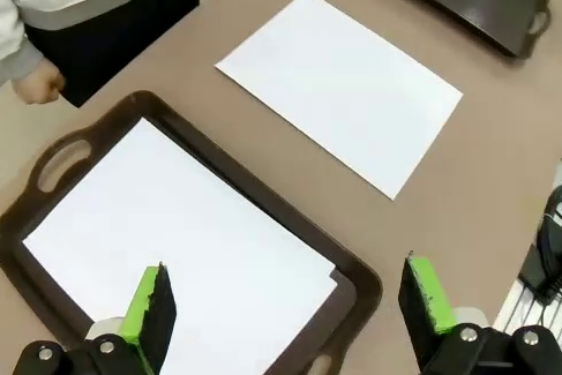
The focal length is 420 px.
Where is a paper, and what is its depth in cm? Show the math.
Position in the image: (351, 90)
Opposite edges: (263, 25), (429, 147)
Apparent size = √((429 − 263)² + (147 − 25)²) = 206 px
Physical size ≈ 29.2 cm
Depth = focal length × physical size ÷ apparent size = 420 × 29.2 ÷ 206 = 59.5 cm
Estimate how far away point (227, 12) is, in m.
0.607
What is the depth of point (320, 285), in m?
0.438
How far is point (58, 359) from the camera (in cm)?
8.1
